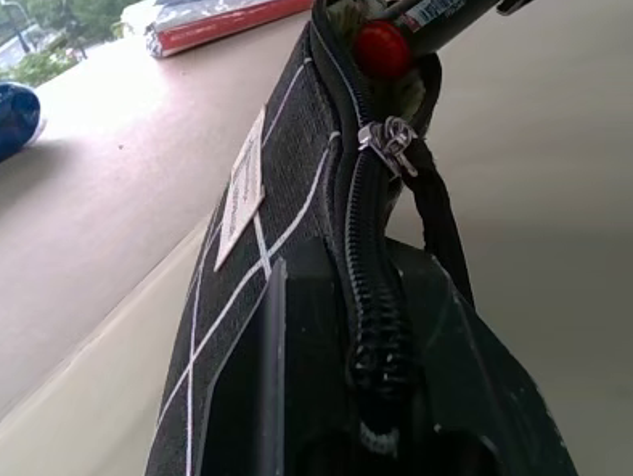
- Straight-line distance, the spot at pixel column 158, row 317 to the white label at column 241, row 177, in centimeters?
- 10.3 cm or so.
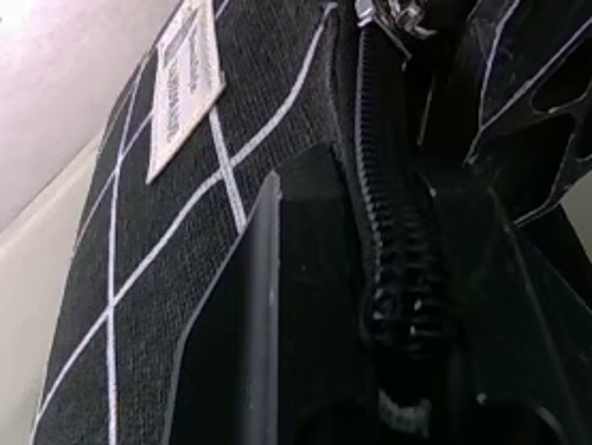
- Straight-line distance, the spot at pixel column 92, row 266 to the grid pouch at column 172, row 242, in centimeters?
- 3.7 cm or so.
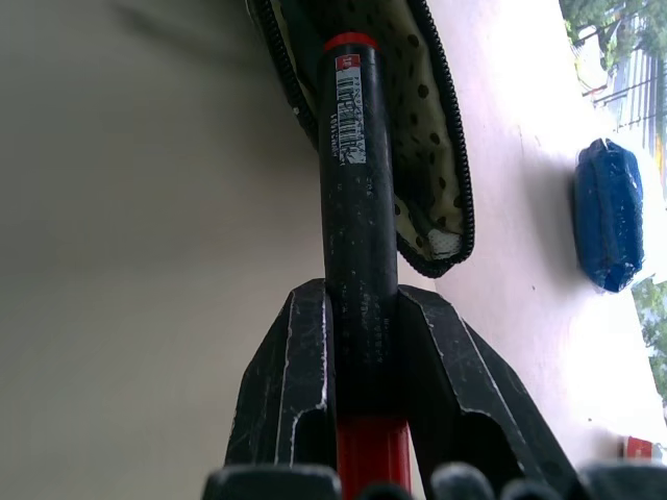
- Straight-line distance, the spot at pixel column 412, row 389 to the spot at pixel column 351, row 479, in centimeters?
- 2.2 cm or so.
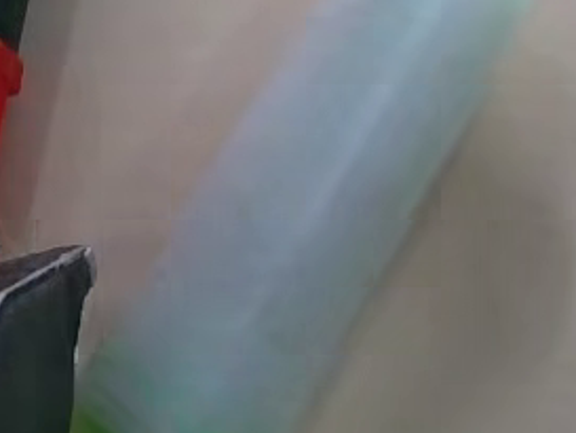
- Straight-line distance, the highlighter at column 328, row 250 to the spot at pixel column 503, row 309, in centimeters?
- 2.6 cm or so.
